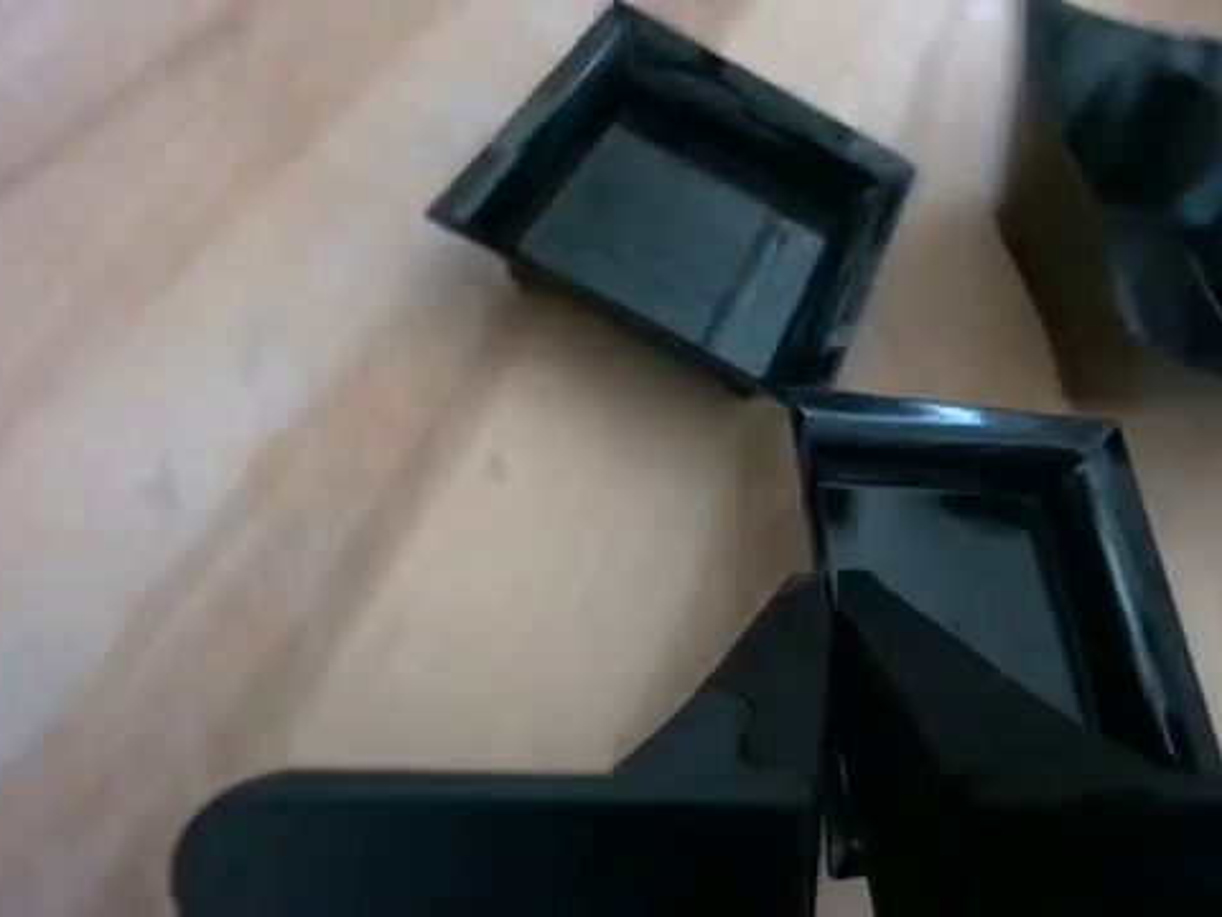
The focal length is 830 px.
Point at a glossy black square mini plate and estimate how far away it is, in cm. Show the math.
Position in the image: (670, 194)
Edges: (519, 113), (860, 299)
Size in the image = √((860 − 519)² + (299 − 113)²) = 388 px
Actual size ≈ 6.1 cm
Distance = focal length × actual size ÷ size in the image = 830 × 6.1 ÷ 388 = 13.0 cm
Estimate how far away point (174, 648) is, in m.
0.091
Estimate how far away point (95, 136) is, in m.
0.115
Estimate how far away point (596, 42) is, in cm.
13.9
